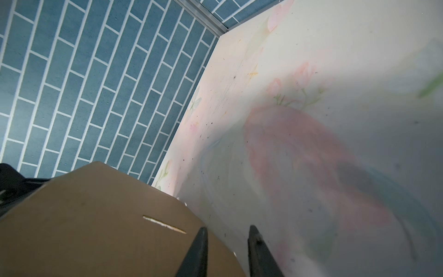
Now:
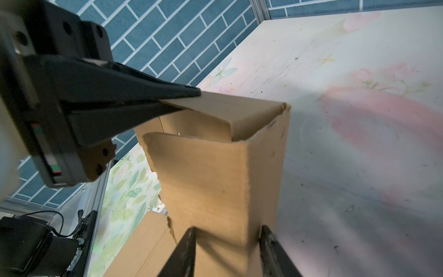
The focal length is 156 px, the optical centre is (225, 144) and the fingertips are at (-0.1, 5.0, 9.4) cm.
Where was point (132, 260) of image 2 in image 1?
out of view
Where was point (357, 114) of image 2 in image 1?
[267, 141]
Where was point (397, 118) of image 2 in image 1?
[295, 142]
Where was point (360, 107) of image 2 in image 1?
[270, 132]
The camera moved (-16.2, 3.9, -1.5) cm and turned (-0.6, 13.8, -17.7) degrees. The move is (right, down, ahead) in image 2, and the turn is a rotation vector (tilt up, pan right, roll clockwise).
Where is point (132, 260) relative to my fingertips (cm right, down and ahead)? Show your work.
Match in image 1: out of view, so can't triangulate
Estimated depth ~ 25.5 cm
Right of the camera ~ -15.3 cm
Down from the camera ~ 17.7 cm
From the fingertips = (right, down, depth) - fingertips = (-15.3, 17.7, 25.5) - (-0.1, 5.0, 9.4) = (-15.2, 12.7, 16.1) cm
Between the fingers? no
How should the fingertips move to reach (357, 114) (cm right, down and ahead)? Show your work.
Match in image 1: (267, 141)
Lens distortion: small
Corrected for the turn = (267, 141) rotated by (0.6, -13.8, 17.7) degrees = (228, 146)
Shift in x = 228 - 357 = -129 px
Pixels from centre = 228 - 225 = 3 px
Depth = (focal length * move right - pixels from centre * move ahead) / shift = (156 * (-16.2) - 3 * (-1.5)) / (-129) = (-2527.2 - (-4.5)) / (-129) = -2522.7 / (-129) = 19.6 cm
Right of the camera ~ 16.6 cm
Down from the camera ~ -3.6 cm
From the fingertips = (right, down, depth) - fingertips = (16.6, -3.6, 19.6) - (-0.1, 5.0, 9.4) = (16.7, -8.6, 10.2) cm
Between the fingers? no
